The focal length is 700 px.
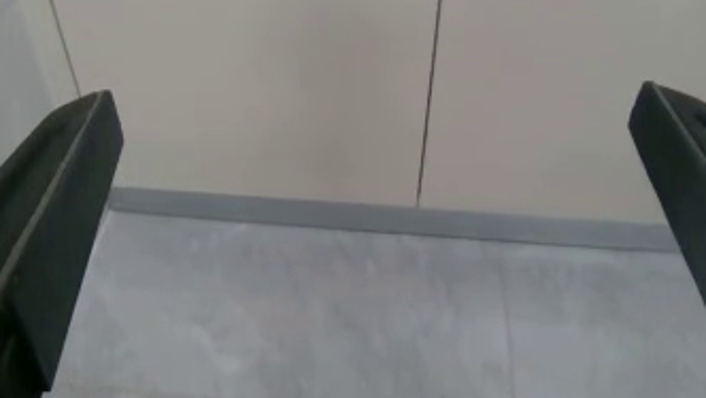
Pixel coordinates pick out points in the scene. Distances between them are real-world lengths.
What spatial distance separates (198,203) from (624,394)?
62.4 cm

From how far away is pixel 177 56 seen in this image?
30.09 inches

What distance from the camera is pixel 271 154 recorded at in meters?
0.875

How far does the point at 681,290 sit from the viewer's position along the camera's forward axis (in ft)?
3.236

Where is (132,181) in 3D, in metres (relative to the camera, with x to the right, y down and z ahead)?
(-0.296, -0.023, 0.919)

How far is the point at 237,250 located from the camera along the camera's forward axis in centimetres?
100.4

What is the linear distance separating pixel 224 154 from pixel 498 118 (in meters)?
0.343

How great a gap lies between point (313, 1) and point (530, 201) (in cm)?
40.3

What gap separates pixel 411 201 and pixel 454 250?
12.9 cm

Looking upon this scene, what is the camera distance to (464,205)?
93.4 cm

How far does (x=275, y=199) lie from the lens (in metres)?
0.932

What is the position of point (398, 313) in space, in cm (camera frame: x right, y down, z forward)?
(6.0, 15.3, 95.0)

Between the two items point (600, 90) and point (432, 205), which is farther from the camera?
point (432, 205)

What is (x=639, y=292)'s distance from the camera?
982mm

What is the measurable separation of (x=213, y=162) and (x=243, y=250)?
0.543 feet

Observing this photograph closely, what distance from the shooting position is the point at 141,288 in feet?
3.145

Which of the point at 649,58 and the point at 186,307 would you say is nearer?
the point at 649,58

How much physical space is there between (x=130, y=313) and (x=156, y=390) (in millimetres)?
118

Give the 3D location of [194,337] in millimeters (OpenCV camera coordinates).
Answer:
(-208, 180, 916)

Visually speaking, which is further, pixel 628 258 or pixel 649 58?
pixel 628 258

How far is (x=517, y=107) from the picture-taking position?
0.801 m
